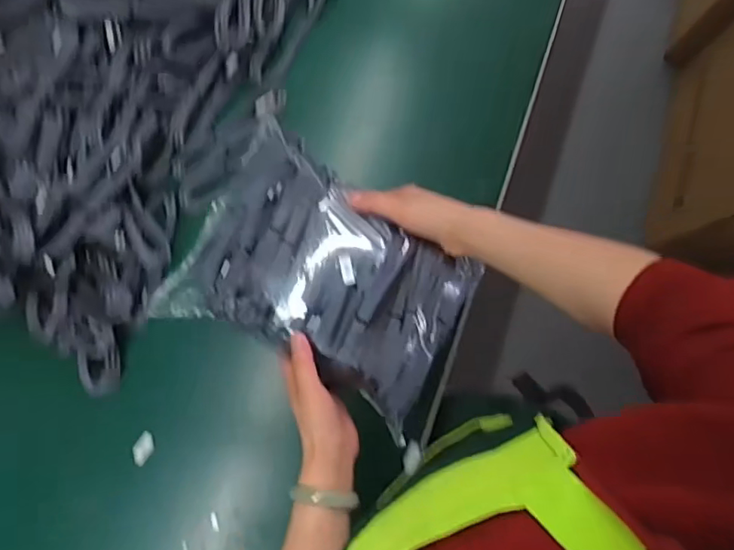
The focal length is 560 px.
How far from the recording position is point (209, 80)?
2.227 feet

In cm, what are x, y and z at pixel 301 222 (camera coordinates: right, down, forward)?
(-6.1, -4.9, 52.4)

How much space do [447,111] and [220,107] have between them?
3.592ft

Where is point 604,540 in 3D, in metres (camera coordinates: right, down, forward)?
(0.097, 0.108, 0.229)

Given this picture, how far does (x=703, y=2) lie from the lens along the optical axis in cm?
136.7

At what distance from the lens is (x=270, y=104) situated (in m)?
0.68

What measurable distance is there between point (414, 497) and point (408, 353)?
0.22m

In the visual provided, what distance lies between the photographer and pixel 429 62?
1.73 m

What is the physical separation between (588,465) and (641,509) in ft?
0.13

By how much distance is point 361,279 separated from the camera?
0.53 meters

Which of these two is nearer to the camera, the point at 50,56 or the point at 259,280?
the point at 259,280

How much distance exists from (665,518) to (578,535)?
3.7 cm

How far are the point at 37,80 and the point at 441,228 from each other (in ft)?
1.46

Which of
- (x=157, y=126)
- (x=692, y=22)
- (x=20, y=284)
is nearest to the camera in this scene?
(x=20, y=284)

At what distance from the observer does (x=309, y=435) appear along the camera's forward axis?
494 millimetres

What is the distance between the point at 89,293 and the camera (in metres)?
0.62

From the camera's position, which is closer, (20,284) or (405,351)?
(405,351)

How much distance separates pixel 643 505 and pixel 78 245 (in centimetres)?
57.4

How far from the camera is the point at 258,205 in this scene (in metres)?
0.54

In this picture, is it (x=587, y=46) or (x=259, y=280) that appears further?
(x=587, y=46)

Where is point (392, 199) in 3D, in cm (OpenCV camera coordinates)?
(2.3, -6.8, 50.8)

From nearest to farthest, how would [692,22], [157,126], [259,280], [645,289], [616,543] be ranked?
1. [616,543]
2. [645,289]
3. [259,280]
4. [157,126]
5. [692,22]

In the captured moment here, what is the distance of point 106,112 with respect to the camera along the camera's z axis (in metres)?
0.62
